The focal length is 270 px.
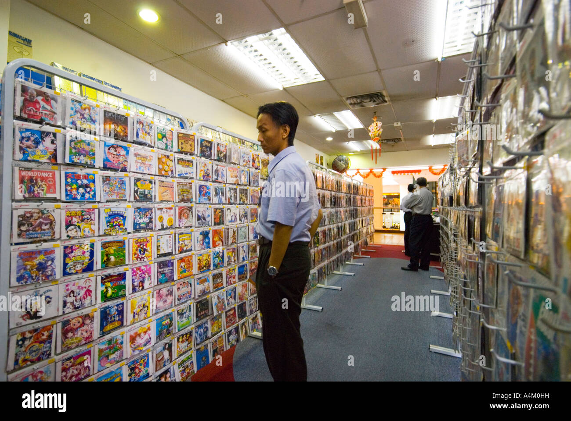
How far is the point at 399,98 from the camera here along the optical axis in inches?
184

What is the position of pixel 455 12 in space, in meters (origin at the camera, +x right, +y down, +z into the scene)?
(1.66, -1.94, 2.63)

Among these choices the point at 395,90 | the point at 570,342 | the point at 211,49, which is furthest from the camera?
the point at 395,90

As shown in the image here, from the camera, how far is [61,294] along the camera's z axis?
1.12 meters

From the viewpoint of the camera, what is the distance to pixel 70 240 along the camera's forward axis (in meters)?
1.15

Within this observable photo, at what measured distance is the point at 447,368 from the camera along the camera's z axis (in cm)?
201

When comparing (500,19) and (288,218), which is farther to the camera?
(288,218)

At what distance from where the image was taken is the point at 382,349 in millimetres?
2268

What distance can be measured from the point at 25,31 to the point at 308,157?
21.9 ft

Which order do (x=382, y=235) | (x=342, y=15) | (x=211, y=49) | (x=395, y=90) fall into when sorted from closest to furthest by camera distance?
1. (x=342, y=15)
2. (x=211, y=49)
3. (x=395, y=90)
4. (x=382, y=235)

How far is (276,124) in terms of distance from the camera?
1.44m

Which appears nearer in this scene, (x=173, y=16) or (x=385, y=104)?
(x=173, y=16)

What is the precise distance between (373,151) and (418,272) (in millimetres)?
5427

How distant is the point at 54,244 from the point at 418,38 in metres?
3.72

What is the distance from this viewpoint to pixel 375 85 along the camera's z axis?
4.21 m

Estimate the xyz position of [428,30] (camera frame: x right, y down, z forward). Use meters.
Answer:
(1.52, -1.92, 2.87)

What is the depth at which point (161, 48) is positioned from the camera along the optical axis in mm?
3195

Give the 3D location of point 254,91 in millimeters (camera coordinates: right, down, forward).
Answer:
(-519, -1962, 4453)

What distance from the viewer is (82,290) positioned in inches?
46.7

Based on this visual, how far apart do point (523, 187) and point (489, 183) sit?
0.31m

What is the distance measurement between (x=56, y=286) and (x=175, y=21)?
274cm

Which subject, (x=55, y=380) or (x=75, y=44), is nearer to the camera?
(x=55, y=380)

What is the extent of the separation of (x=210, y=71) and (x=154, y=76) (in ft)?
2.42
